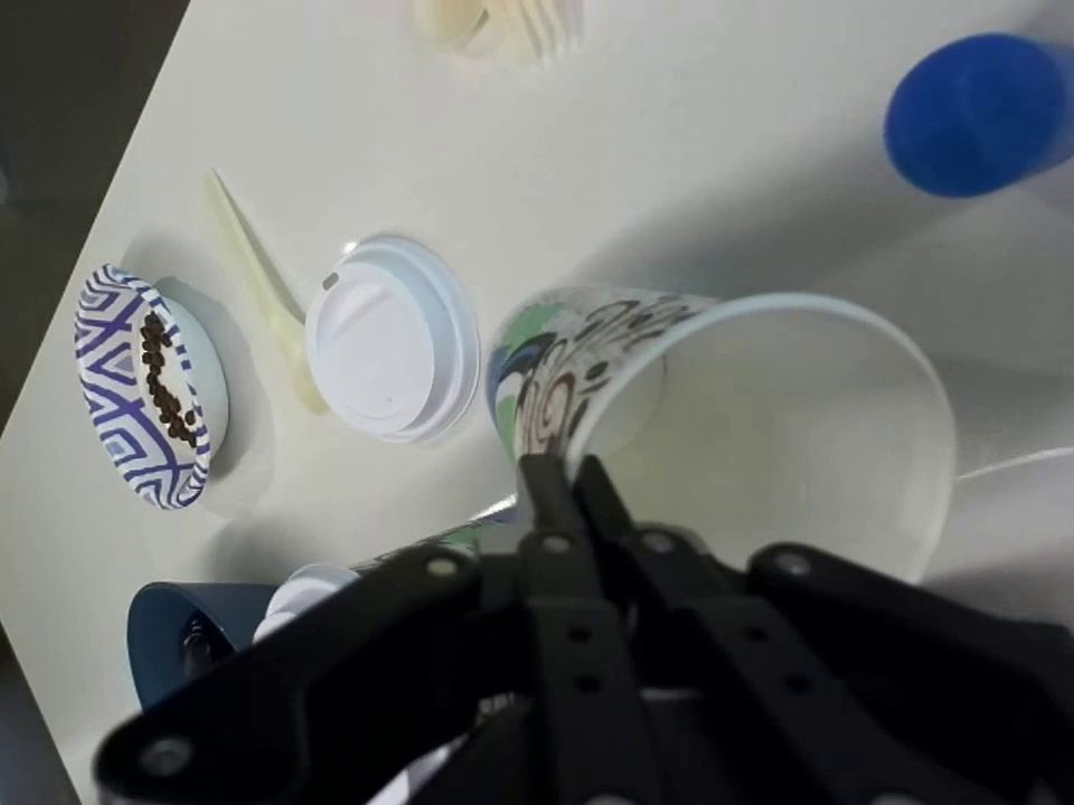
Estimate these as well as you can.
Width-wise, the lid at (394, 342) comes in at 8.4 cm.
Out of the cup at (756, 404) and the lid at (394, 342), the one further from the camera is the lid.
